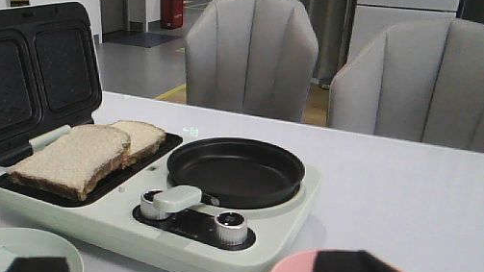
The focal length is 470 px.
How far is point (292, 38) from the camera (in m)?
1.706
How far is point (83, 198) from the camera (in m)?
0.514
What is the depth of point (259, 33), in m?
1.789
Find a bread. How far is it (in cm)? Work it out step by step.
Position in the image: (70, 165)
Endpoints: (39, 188), (126, 133)
Apparent span = sqrt((126 - 39)^2 + (188 - 133)^2) = 103 px
Physical span: about 13.1 cm
Depth = focal length * physical span / apparent span = 470 * 13.1 / 103 = 59.8 cm
